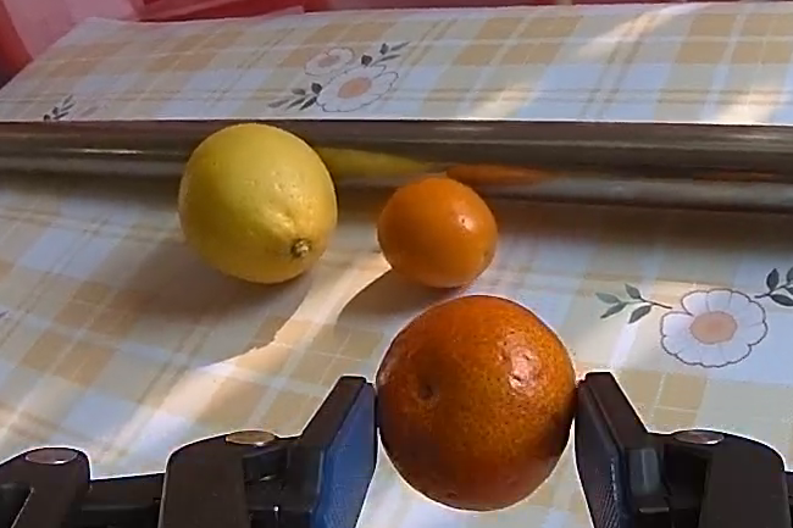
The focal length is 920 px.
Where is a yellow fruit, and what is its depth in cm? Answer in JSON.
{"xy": [256, 193], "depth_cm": 29.7}
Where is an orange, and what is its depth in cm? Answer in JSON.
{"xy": [472, 385], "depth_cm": 12.8}
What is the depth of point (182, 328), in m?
0.321
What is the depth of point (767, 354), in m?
0.243
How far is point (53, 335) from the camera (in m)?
0.339
